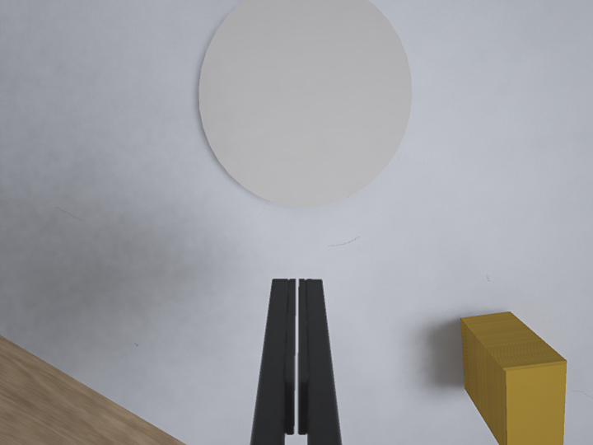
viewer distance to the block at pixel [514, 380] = 0.127 m
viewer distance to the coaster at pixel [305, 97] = 0.134 m
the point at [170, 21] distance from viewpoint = 0.133 m
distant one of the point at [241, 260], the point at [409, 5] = The point at [241, 260]
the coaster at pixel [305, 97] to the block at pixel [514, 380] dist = 0.146 m
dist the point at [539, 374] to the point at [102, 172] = 0.212 m
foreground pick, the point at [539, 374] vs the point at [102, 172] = The point at [539, 374]
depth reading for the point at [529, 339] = 0.139 m
